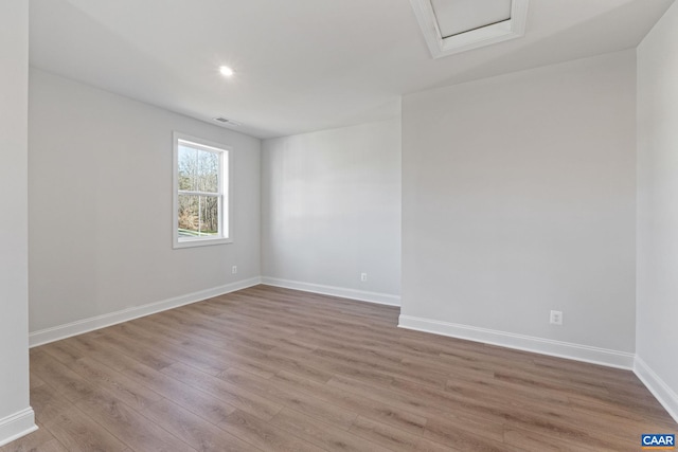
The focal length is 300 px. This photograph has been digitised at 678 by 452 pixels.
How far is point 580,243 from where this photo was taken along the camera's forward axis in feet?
8.40

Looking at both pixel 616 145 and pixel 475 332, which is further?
pixel 475 332

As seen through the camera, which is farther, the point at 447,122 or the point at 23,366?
the point at 447,122

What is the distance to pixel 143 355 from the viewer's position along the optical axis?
263 centimetres

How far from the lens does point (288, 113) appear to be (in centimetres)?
399

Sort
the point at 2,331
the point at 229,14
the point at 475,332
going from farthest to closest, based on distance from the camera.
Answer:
the point at 475,332
the point at 229,14
the point at 2,331

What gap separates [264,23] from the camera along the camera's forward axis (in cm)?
211

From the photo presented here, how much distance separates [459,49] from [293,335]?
304 cm

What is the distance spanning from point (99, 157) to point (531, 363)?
475 cm

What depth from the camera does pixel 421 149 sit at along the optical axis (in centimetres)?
322

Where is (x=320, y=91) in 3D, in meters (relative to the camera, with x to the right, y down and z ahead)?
(-0.20, -1.48, 3.26)

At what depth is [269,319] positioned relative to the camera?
359 cm

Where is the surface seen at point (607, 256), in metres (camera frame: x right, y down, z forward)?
(2.24, 0.26, 2.47)

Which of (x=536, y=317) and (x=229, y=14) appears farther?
(x=536, y=317)

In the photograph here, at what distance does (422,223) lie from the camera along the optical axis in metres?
3.23

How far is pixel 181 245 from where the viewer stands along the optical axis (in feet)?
13.5

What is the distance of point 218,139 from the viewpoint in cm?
462

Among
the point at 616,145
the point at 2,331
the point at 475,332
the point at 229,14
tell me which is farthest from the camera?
the point at 475,332

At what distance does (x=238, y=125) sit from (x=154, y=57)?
199cm

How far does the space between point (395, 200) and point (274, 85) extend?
7.03 feet

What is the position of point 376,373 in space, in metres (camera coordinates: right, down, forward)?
(0.30, 1.17, 2.36)

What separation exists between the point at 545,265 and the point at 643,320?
2.39 ft

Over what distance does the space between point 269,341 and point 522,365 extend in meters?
2.28
